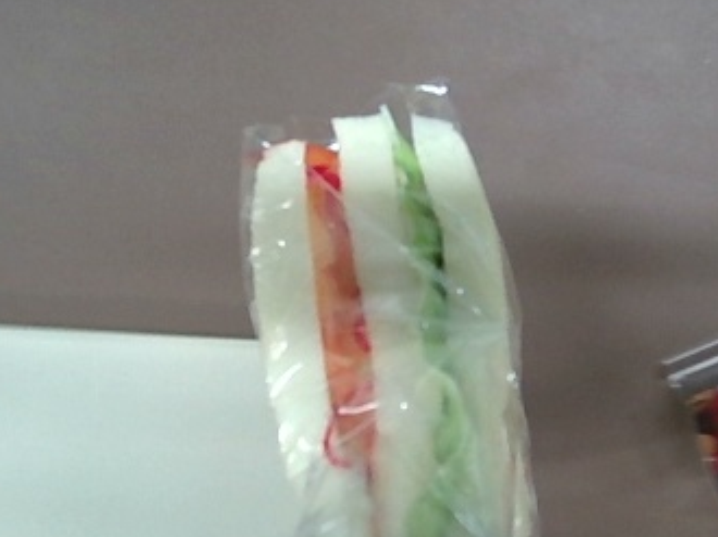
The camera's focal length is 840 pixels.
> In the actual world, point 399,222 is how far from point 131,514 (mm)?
484 millimetres
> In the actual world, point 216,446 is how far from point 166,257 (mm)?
127 millimetres
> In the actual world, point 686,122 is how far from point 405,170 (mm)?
338 millimetres
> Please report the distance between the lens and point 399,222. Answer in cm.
16.6 centimetres
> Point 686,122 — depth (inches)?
18.0 inches
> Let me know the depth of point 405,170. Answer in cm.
17.6 centimetres
